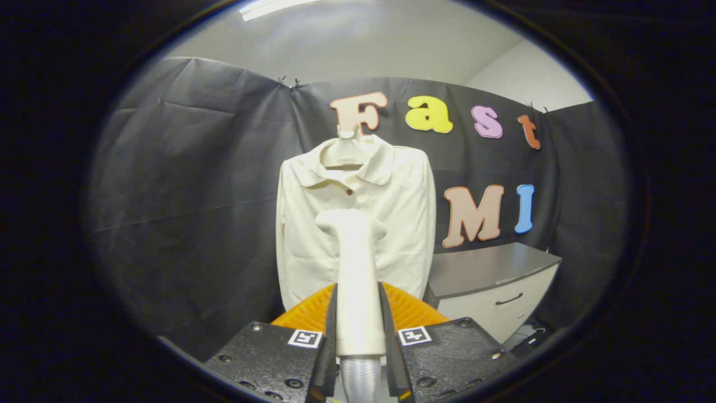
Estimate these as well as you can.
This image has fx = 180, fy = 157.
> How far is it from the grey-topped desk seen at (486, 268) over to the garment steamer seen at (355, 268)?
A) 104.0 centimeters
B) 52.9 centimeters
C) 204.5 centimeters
B
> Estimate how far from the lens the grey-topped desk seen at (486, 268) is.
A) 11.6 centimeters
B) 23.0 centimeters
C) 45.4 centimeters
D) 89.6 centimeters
C
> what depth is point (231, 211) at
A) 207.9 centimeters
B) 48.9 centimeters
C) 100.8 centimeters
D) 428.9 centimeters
B
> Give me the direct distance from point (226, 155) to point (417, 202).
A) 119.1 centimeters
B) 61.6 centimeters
B
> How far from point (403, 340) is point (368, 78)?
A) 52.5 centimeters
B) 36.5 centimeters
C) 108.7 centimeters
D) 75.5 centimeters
C
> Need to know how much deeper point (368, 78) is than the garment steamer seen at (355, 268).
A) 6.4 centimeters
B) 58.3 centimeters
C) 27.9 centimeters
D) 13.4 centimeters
B
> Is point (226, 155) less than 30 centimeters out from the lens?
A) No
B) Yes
A
